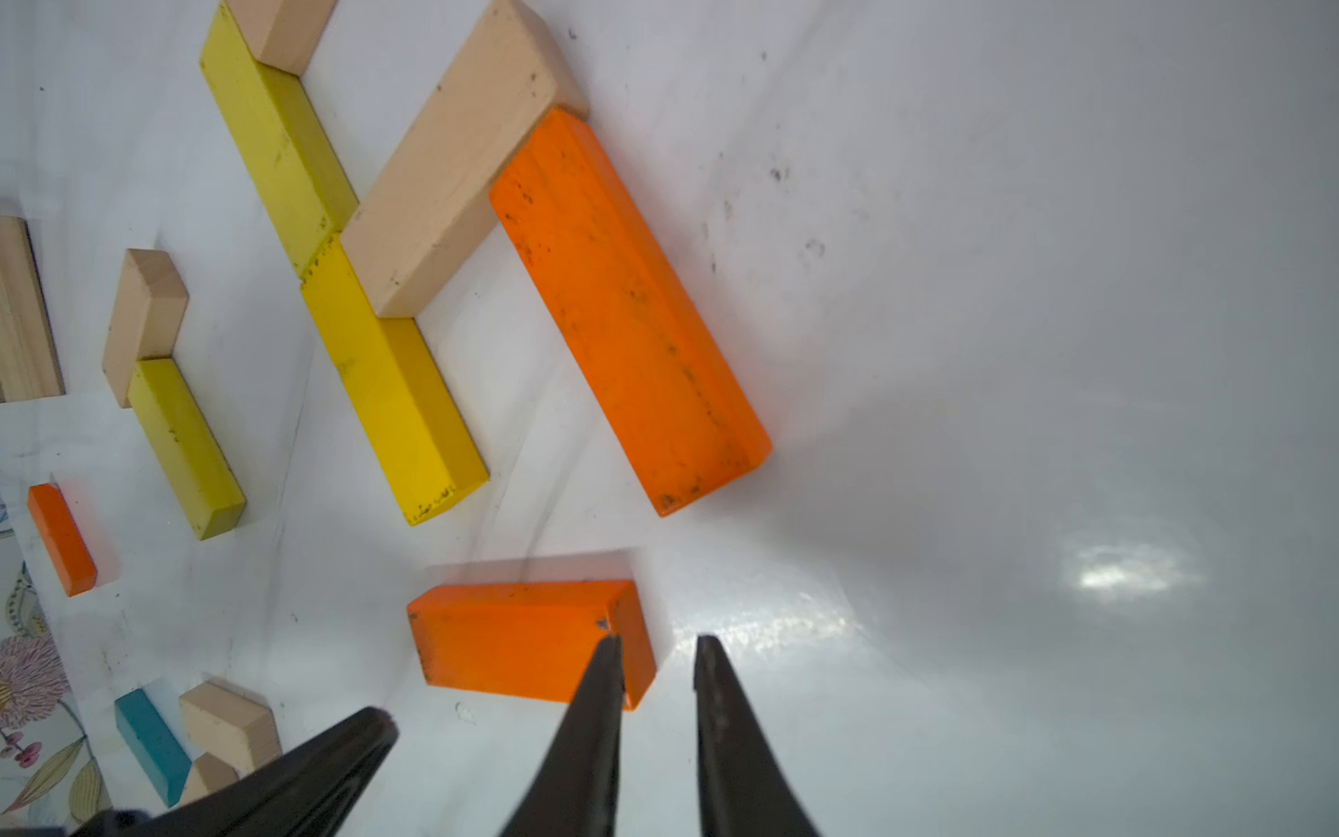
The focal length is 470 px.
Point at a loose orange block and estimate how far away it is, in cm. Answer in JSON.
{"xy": [522, 642], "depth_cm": 13.6}
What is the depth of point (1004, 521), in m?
0.091
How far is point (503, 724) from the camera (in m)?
0.171
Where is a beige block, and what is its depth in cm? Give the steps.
Location: (448, 173)
Opposite edges: (358, 277), (554, 40)
Span in the image = sqrt((554 - 358)^2 + (277 - 40)^2) = 308 px
Real span: about 8.8 cm
Depth = focal length * real span / span in the image = 470 * 8.8 / 308 = 13.4 cm
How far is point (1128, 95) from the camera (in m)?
0.074
